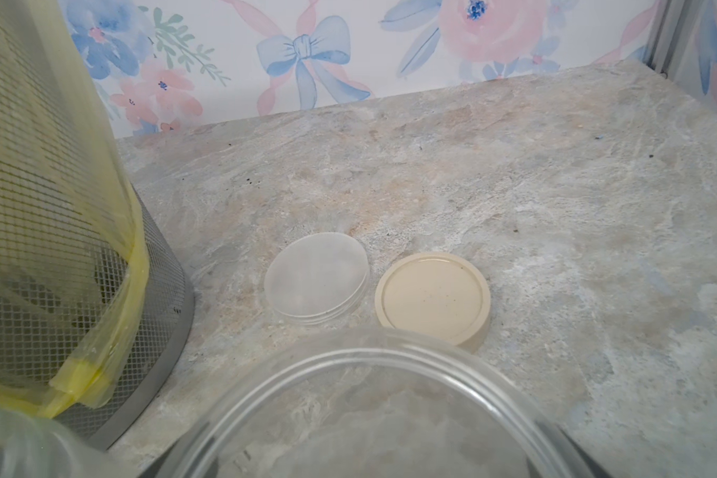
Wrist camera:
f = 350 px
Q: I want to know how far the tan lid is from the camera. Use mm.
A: 247
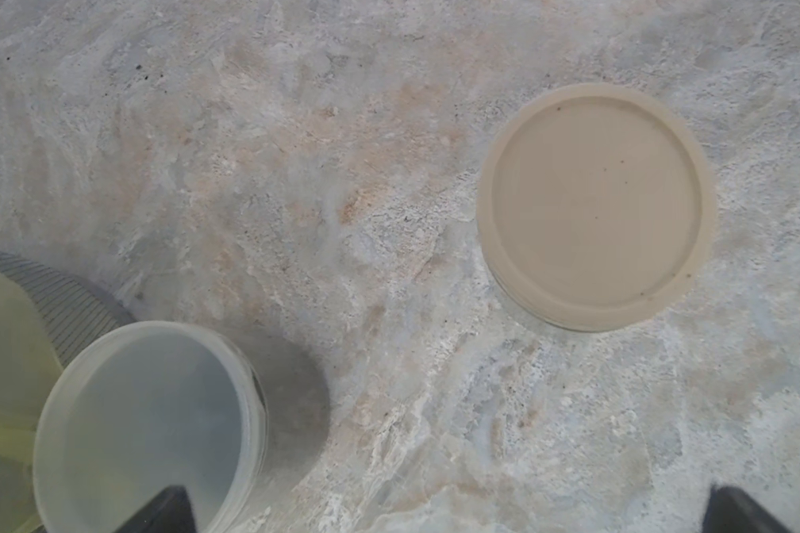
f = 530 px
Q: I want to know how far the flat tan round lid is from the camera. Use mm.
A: 183
